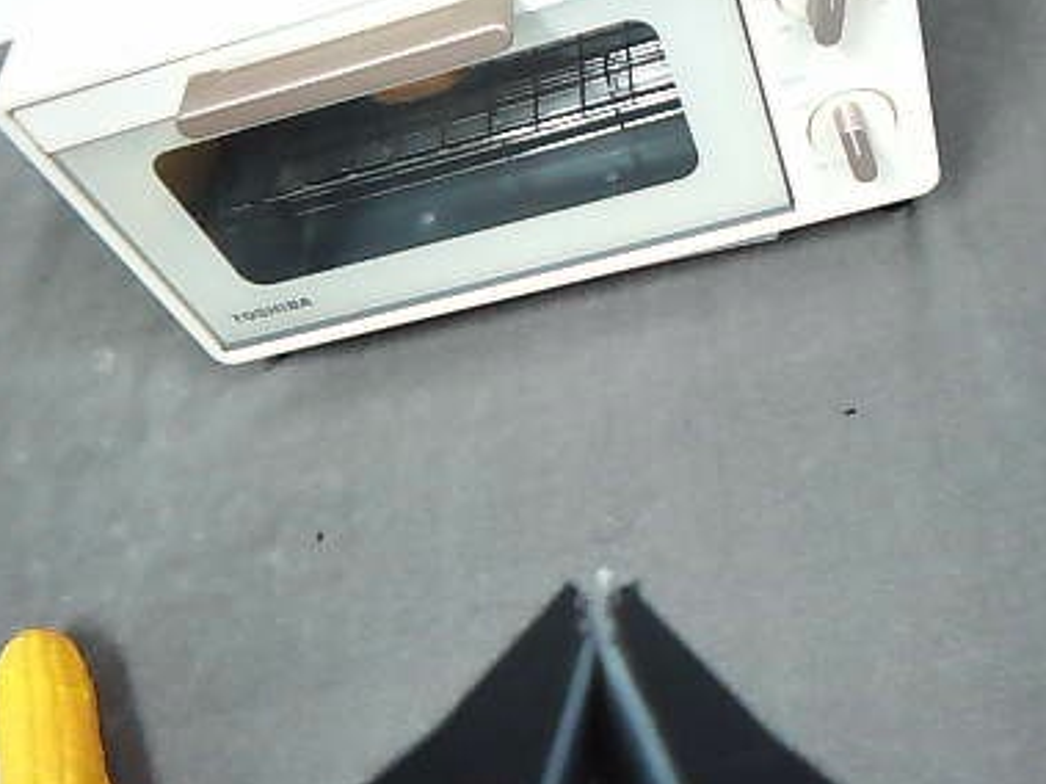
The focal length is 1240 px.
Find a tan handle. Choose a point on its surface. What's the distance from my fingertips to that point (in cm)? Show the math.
Where the fingertips would meet: pixel (606, 611), depth ≈ 13.4 cm
Tan handle: pixel (434, 42), depth ≈ 44.8 cm
Ahead = object depth − fingertip depth = 44.8 − 13.4 = 31.4 cm
Right of the fingertips ≈ -6.2 cm
Down from the fingertips ≈ -14.4 cm
Distance = √(ahead² + right² + down²) = √(31.4² + (-6.2)² + (-14.4)²) = 35.1 cm
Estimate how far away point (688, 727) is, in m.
0.096
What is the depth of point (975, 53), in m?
0.633
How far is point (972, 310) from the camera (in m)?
0.542
